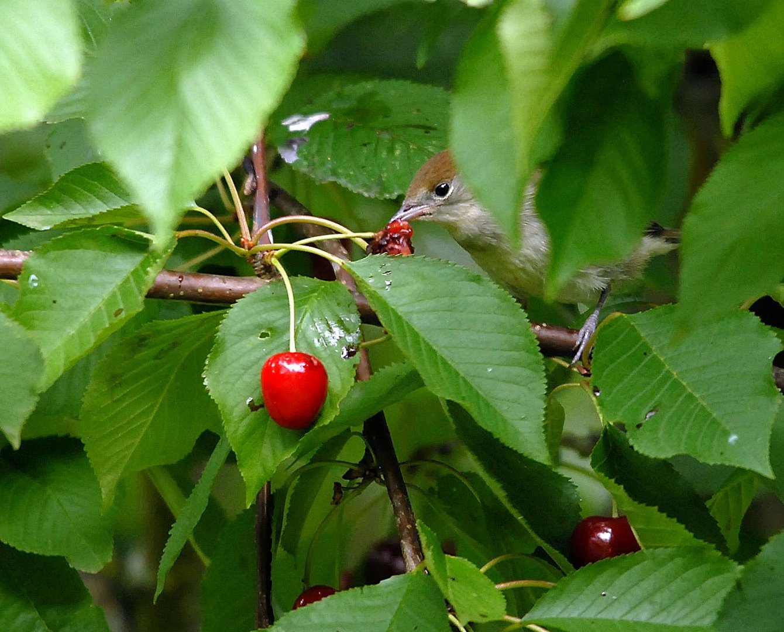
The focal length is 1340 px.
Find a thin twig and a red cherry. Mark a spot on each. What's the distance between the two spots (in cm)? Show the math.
Thin twig: pixel (263, 556), depth ~ 48.2 cm
Red cherry: pixel (293, 388), depth ~ 41.7 cm
Offset in the image plane ~ 6.6 cm
Depth offset = 48.2 - 41.7 = 6.5 cm
Straight-line distance = sqrt(offset in the image plane**2 + depth offset**2) = sqrt(6.6**2 + 6.5**2) = 9.3 cm
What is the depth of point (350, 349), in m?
0.447
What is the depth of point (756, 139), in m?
0.310
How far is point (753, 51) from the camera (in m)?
0.314
